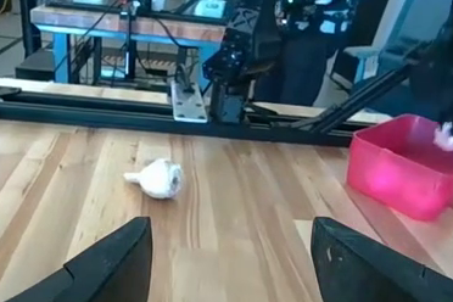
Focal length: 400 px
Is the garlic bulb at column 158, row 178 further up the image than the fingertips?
yes
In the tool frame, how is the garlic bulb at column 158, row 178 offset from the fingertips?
left: 5.5 cm, down: 9.4 cm, forward: 28.6 cm
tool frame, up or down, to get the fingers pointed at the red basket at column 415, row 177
down
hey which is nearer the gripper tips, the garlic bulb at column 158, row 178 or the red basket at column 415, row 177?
the garlic bulb
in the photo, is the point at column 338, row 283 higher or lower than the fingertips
lower
